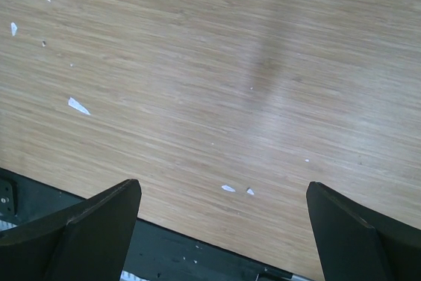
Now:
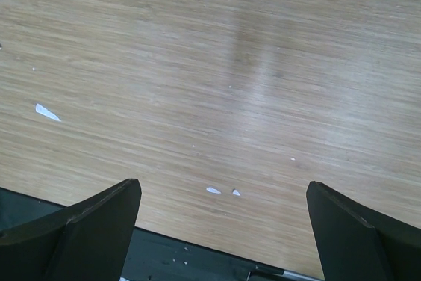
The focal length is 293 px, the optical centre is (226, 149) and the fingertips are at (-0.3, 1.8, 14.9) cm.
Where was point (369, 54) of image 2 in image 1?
[383, 62]
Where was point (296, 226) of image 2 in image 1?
[306, 228]
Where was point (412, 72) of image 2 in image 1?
out of view
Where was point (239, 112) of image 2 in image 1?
[258, 112]
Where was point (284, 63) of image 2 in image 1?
[303, 68]
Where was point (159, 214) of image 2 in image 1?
[174, 210]
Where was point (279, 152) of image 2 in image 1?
[294, 153]
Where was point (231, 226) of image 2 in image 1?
[242, 225]
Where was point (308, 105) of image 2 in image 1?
[324, 109]
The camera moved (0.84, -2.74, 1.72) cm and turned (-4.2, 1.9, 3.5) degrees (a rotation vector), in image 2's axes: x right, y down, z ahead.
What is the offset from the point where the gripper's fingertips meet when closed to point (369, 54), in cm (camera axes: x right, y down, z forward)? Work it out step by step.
Same point in image 1: (383, 62)
Lens distortion: small
Without the rotation = (383, 62) rotated by (4.2, -1.9, -3.5) degrees = (368, 30)
Parallax in y = 30 - 54 = -24 px
Pixels from centre = 30 - 149 = -119 px
Depth = (focal length * move down - pixels from centre * move ahead) / parallax = (293 * (-2.74) - (-119) * 1.72) / (-24) = (-802.82 - (-204.68)) / (-24) = -598.14 / (-24) = 24.9 cm
Right of the camera = (x - centre x) * depth / focal length = (369 - 226) * 24.9 / 293 = 12.2 cm
Down from the camera = (y - centre y) * depth / focal length = (54 - 149) * 24.9 / 293 = -8.1 cm
From the fingertips = (right, down, depth) - fingertips = (12.2, -8.1, 24.9) - (-0.3, 1.8, 14.9) = (12.5, -9.9, 10.0) cm
Is that point where the fingertips would close? no
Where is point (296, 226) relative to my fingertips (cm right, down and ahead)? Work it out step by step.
Same point in image 1: (306, 228)
Lens distortion: small
Without the rotation = (306, 228) rotated by (4.2, -1.9, -3.5) degrees = (298, 200)
Parallax in y = 200 - 226 = -26 px
Pixels from centre = 200 - 149 = 51 px
Depth = (focal length * move down - pixels from centre * move ahead) / parallax = (293 * (-2.74) - 51 * 1.72) / (-26) = (-802.82 - 87.72) / (-26) = -890.54 / (-26) = 34.3 cm
Right of the camera = (x - centre x) * depth / focal length = (296 - 226) * 34.3 / 293 = 8.2 cm
Down from the camera = (y - centre y) * depth / focal length = (226 - 149) * 34.3 / 293 = 9.0 cm
From the fingertips = (right, down, depth) - fingertips = (8.2, 9.0, 34.3) - (-0.3, 1.8, 14.9) = (8.5, 7.2, 19.4) cm
Is that point where the fingertips would close? no
